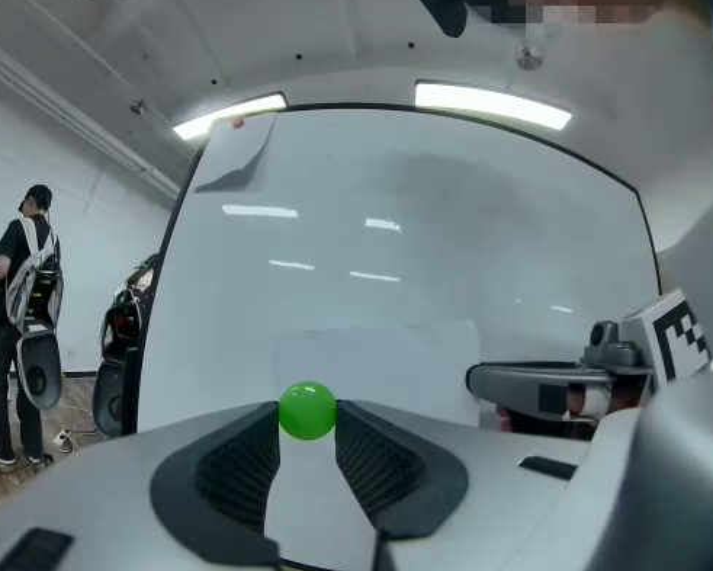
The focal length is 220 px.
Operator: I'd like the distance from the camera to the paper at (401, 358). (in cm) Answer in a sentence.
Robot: From the lens, the paper at (401, 358) is about 17.5cm away.
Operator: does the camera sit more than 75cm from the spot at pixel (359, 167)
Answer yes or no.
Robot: no
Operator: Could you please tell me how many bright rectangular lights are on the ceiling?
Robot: There are two bright rectangular lights.
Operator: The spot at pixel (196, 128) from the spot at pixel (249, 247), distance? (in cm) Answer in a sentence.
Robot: Going straight from the spot at pixel (196, 128) to the spot at pixel (249, 247) covers 216.2cm.
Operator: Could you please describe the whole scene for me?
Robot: A gripper with dark, textured fingers is in front of a large, glossy white board with a dark frame, with a small green ball between its tips. Another gripper-like device with a black-and-white patterned marker is on the right. On the left, a person in dark clothes and a cap stands in a white-walled room with bright ceiling lights.
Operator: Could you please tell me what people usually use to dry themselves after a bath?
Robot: A towel.
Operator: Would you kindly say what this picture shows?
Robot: It shows a gripper's view of a white board, with a green ball at the gripper's fingertips and a person standing off to the left.
